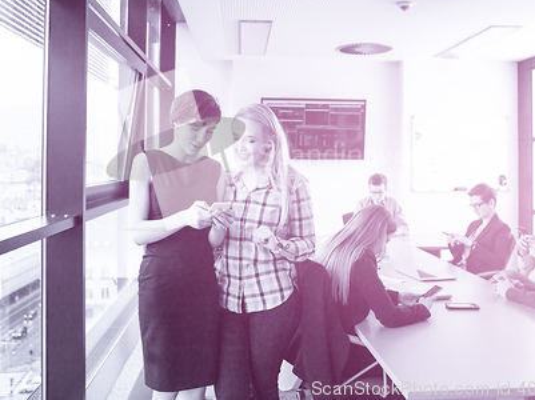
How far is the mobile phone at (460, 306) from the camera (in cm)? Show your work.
Opposite edges: (445, 306), (479, 306)
Actual size across the view ≈ 17.9 cm
Size in the image = 479 - 445 = 34 px
Focal length ≈ 420 px
Distance from the camera = focal length × actual size / size in the image = 420 × 17.9 / 34 = 221.1 cm
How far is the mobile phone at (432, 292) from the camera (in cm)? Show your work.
Opposite edges: (421, 297), (439, 285)
Actual size across the view ≈ 12.4 cm
Size in the image = √((439 - 421)² + (297 - 285)²) = 22 px
Distance from the camera = focal length × actual size / size in the image = 420 × 12.4 / 22 = 236.7 cm
